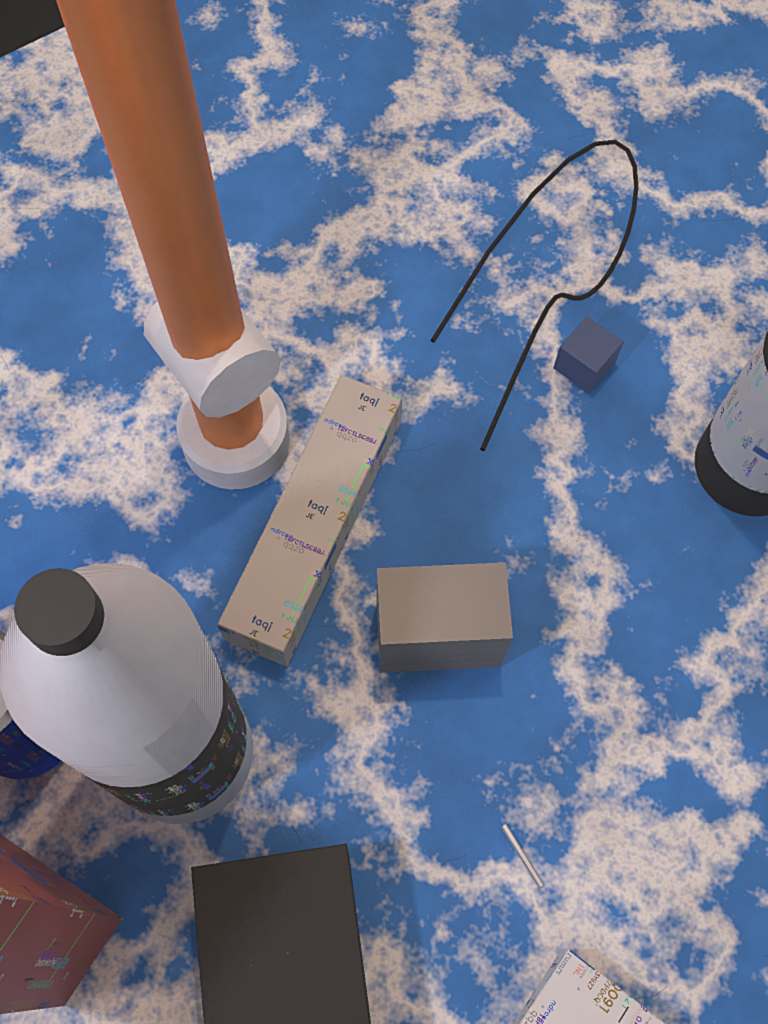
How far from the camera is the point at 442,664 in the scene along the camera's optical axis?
725 millimetres

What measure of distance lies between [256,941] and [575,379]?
0.43 metres

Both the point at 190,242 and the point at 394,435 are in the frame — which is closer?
the point at 190,242

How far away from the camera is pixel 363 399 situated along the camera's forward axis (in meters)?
0.77

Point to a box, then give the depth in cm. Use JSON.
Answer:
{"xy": [311, 521], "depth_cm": 73.4}

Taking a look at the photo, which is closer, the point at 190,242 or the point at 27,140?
the point at 190,242

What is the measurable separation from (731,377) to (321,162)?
1.142 ft

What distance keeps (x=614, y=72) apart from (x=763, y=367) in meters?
0.38

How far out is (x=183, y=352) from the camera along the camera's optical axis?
0.64m

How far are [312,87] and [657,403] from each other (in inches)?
14.69

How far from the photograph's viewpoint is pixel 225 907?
2.039 ft

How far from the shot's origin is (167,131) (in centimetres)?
47.1

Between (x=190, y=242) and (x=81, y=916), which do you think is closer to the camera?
(x=190, y=242)

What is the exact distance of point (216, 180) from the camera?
0.88m

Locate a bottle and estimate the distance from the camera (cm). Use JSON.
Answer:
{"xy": [125, 690], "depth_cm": 46.6}

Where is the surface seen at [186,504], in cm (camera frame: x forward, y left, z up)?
(77.9, 13.4, 0.5)

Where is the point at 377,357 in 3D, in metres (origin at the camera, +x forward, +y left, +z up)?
(0.822, 0.005, 0.110)

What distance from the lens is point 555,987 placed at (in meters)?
0.64

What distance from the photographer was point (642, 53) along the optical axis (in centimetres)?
92.6
